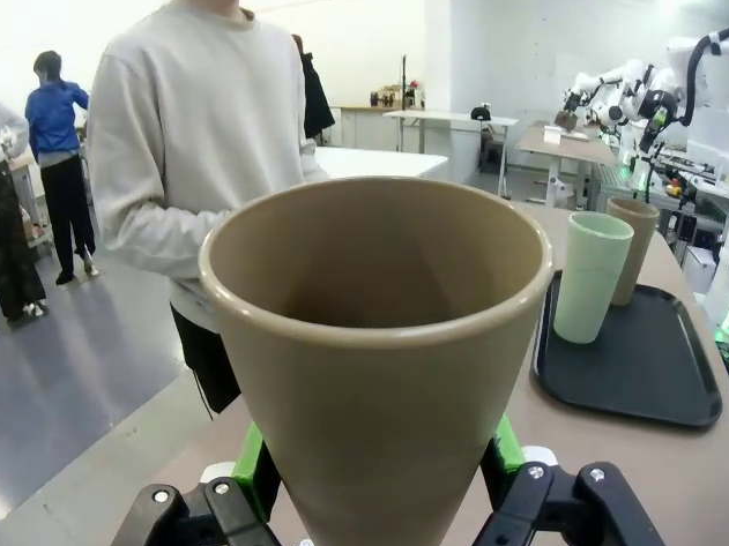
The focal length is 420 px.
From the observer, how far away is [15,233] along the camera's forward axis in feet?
6.41

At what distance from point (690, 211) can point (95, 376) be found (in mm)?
3241

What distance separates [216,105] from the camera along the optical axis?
57.9 cm

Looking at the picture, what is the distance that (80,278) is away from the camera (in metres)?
2.60

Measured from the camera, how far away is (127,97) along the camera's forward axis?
1.564ft

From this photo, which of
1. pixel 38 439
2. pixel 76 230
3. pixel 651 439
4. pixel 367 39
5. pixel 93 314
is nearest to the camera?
pixel 651 439

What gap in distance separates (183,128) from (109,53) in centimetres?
17.1

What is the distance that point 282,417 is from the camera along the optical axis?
0.245 ft

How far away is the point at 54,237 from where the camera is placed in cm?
238.4

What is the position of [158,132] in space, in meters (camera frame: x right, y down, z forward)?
(-0.297, -0.205, 0.533)

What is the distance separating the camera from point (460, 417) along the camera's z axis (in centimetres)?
7.4

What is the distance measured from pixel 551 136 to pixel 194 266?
2.35 meters

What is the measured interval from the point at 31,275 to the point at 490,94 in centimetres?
501.4

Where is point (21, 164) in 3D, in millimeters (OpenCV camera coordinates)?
(-2910, -933, 2598)

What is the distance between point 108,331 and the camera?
6.683 feet

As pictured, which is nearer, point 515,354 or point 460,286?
point 515,354

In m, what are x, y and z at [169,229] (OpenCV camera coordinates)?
(-0.275, -0.063, 0.545)

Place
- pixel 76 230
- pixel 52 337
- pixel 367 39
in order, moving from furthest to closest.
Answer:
pixel 367 39 → pixel 76 230 → pixel 52 337

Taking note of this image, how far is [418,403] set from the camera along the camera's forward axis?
6.7cm

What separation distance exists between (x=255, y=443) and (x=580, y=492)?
8.7 centimetres

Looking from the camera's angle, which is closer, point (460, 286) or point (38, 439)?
point (460, 286)

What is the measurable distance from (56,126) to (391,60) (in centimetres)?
343.7
